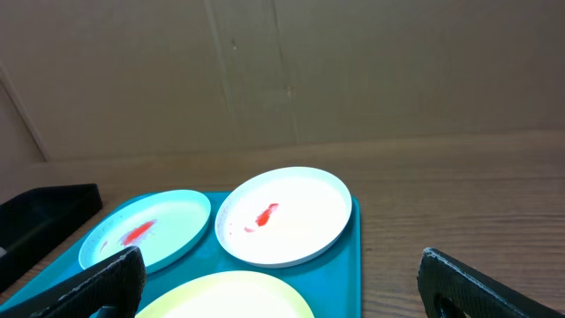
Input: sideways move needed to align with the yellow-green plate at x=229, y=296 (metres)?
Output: left: 0.05
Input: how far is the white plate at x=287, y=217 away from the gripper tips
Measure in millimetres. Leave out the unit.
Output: 309
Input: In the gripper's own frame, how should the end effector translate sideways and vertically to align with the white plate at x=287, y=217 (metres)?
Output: right: 0.01, down: 0.17
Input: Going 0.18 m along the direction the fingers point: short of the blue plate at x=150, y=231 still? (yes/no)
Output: Yes
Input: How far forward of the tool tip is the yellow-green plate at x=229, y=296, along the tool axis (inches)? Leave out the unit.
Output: 5
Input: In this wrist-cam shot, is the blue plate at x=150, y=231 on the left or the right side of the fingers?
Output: left
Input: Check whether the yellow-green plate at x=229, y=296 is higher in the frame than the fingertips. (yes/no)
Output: No
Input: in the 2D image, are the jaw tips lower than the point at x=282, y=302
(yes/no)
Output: No
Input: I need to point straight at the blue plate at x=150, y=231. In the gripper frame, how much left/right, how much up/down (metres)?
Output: left: 0.20, down: 0.22
